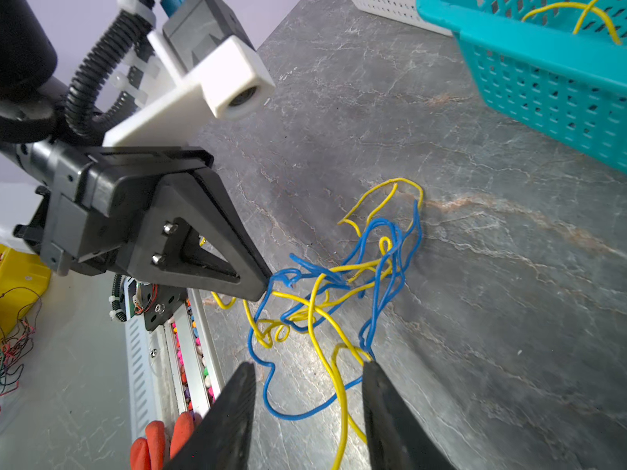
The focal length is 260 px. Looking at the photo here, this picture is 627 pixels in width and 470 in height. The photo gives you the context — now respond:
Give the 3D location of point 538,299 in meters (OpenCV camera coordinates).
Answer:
(0.145, 0.038, 0.174)

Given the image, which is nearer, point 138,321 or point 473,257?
point 473,257

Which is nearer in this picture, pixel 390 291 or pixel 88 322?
pixel 390 291

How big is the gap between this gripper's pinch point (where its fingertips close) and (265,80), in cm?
12.7

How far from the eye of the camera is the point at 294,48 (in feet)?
1.47

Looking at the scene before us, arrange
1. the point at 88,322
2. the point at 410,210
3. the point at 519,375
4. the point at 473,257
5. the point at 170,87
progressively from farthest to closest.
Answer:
the point at 88,322
the point at 410,210
the point at 473,257
the point at 519,375
the point at 170,87

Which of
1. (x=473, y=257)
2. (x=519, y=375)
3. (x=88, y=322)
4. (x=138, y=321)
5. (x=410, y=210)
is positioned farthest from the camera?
(x=88, y=322)

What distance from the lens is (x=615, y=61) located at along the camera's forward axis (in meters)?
0.11

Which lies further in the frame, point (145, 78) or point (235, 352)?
point (235, 352)

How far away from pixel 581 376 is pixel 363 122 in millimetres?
266

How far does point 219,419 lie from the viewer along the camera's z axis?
0.07 metres

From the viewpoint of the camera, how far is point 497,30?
0.448 feet

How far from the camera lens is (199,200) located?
14.7cm

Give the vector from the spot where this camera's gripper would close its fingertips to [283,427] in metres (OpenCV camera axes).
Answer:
(-0.022, 0.102, 0.128)

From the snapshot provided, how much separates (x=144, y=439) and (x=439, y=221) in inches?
13.64

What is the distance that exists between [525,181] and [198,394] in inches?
13.86

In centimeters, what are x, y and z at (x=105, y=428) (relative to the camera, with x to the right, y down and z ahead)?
(-25.7, 22.2, 32.7)

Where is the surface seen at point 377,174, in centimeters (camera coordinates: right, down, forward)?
(6.5, -5.8, 26.9)

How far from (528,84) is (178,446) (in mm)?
387

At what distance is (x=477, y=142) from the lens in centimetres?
23.1

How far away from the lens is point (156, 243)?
0.490 ft

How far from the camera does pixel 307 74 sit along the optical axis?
398 mm

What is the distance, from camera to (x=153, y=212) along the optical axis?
14.2 centimetres

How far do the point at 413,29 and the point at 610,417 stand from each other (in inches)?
14.67

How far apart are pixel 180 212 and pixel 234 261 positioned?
39 mm

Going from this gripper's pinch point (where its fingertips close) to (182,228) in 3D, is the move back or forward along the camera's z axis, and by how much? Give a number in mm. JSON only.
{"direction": "forward", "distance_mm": 59}

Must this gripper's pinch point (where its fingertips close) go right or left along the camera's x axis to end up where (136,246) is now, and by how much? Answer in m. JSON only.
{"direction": "left", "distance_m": 0.100}
